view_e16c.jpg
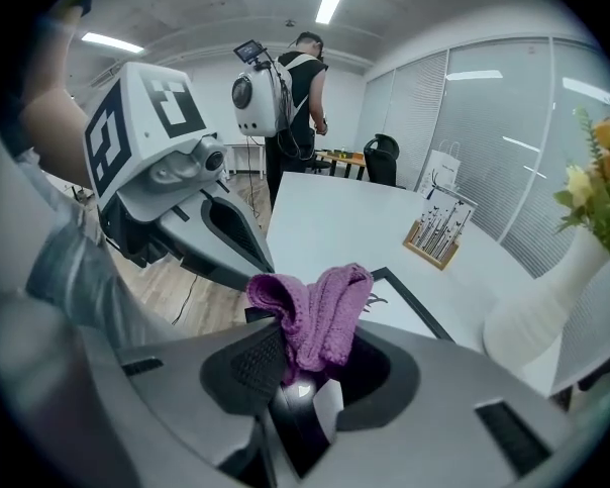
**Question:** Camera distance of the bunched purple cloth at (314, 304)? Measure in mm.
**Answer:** About 89 mm.

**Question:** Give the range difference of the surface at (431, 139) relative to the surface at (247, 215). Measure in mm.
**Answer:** 1065 mm, approximately.

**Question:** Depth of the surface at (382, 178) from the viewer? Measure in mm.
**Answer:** Roughly 1009 mm from the viewpoint.

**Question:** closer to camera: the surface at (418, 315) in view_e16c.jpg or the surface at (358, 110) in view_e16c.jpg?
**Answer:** That would be the surface at (418, 315) in view_e16c.jpg.

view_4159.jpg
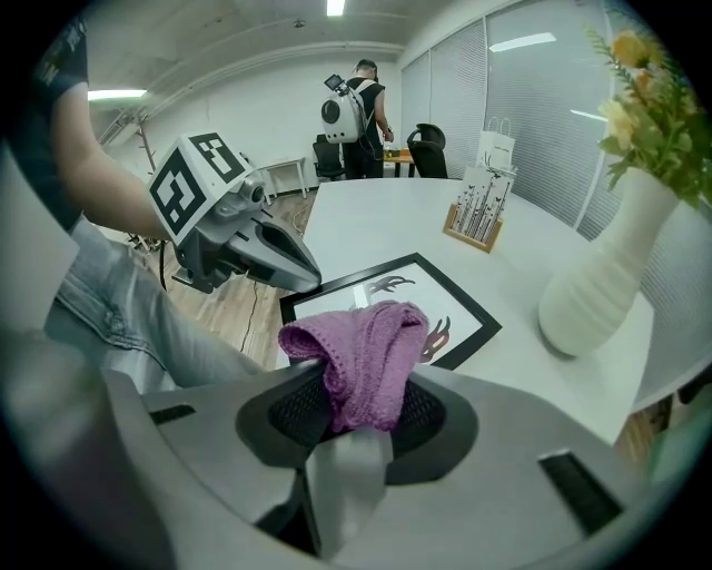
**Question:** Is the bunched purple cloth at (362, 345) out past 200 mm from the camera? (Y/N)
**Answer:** N

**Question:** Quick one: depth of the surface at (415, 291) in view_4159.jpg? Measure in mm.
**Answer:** Its depth is about 197 mm.

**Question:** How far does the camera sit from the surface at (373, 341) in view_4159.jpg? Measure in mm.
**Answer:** About 86 mm.

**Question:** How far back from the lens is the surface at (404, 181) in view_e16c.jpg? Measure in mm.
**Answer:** That's 1738 mm.

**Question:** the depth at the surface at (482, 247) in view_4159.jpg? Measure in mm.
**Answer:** Its depth is about 267 mm.

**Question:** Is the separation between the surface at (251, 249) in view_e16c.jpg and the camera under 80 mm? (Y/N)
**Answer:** N

